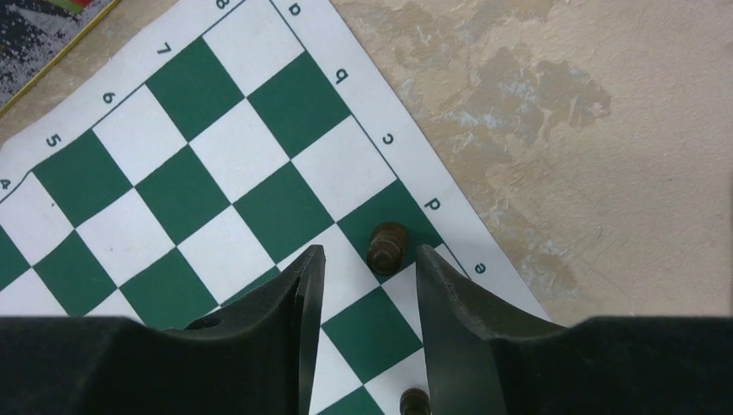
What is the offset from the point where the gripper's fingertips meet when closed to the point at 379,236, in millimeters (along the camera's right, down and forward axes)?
(4, -5, 15)

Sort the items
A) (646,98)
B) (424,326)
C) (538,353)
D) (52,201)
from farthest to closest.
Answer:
(52,201), (646,98), (424,326), (538,353)

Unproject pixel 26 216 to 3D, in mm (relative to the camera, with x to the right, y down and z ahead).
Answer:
(-182, 2, 195)

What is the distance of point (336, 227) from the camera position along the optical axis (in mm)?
181

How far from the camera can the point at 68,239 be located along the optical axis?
194 millimetres

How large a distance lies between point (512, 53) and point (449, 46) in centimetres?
2.8

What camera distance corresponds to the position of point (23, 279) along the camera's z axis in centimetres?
19.8

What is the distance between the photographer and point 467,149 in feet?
0.573

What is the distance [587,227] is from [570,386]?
0.511ft

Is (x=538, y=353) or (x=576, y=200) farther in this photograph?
(x=576, y=200)

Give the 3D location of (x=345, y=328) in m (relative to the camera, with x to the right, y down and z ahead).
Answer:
(-0.014, 0.057, 0.185)

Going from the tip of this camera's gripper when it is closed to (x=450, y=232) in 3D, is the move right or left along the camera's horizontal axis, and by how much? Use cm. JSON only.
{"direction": "right", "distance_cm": 3.8}

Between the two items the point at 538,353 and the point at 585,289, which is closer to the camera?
the point at 538,353

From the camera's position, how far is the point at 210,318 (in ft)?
0.253

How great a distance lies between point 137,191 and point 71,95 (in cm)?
5.8

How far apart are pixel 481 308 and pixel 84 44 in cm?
22.3

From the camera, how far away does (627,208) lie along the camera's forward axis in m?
0.171

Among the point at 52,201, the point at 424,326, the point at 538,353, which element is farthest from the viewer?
the point at 52,201

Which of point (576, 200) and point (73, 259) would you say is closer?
point (576, 200)

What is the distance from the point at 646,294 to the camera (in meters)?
0.173

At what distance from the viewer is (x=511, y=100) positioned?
171 mm

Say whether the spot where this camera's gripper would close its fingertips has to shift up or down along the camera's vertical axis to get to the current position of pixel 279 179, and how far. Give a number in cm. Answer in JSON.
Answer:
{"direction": "up", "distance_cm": 3.2}

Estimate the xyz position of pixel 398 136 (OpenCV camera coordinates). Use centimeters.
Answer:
(1.2, -3.6, 17.5)

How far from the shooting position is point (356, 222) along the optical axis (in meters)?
0.180

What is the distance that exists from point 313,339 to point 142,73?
0.159m

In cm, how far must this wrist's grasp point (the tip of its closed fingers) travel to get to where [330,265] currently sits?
4.0

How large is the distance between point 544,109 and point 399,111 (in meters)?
0.066
